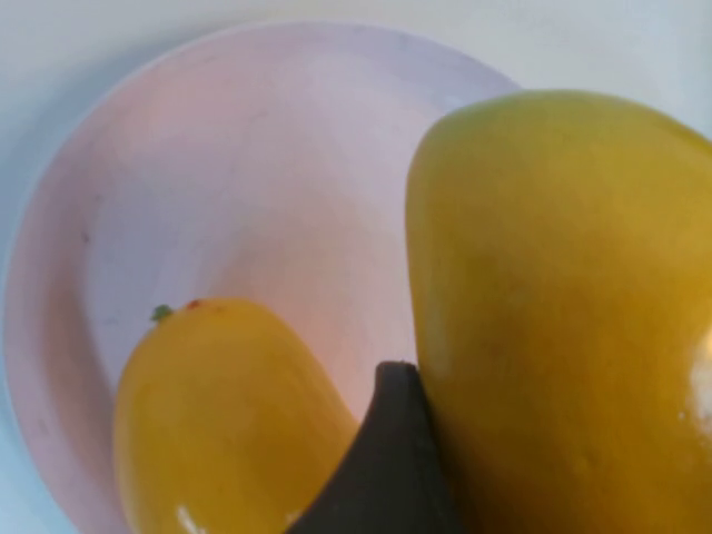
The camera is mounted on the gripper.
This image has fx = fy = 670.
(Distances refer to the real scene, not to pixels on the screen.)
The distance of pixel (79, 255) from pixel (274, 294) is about 0.060 m.
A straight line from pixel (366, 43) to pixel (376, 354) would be 0.091 m long.
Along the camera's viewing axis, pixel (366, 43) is 0.183 m out.
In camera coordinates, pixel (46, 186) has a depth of 0.192 m.
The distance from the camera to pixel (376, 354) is 0.209 m.
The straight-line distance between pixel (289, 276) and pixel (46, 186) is 0.074 m.
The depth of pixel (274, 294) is 0.206 m.
